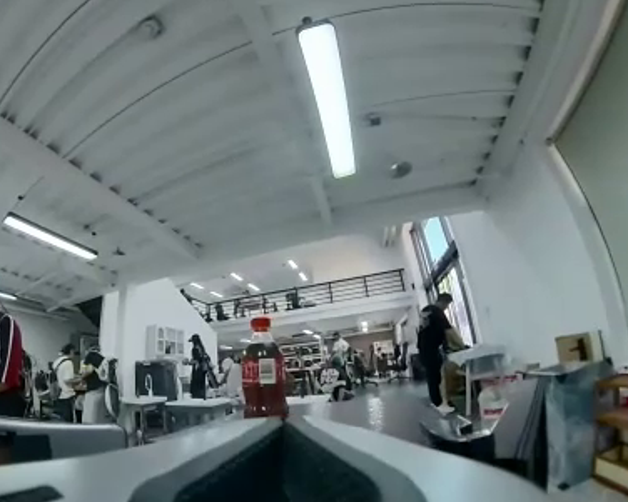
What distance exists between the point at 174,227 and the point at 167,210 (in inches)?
13.43

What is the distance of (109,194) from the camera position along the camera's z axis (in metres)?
1.964

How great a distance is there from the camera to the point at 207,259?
10.569ft

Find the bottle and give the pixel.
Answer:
(261, 374)

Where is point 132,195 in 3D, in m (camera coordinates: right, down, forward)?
(-1.750, -0.601, 2.122)

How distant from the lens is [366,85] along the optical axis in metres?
1.657

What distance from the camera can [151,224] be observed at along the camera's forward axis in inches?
96.40

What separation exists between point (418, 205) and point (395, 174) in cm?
100.7

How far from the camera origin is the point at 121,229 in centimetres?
249.6

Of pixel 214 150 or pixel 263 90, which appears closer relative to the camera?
pixel 263 90

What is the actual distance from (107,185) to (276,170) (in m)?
1.599

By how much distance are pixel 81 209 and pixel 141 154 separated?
43.60 inches

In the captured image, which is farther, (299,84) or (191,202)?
(191,202)

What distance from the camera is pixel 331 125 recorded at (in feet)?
5.166

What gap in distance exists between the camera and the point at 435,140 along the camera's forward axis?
85.55 inches

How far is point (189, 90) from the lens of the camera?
4.706 feet

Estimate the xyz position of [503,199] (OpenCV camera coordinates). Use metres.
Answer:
(1.935, -0.578, 2.331)

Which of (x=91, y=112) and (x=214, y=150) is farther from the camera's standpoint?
(x=214, y=150)
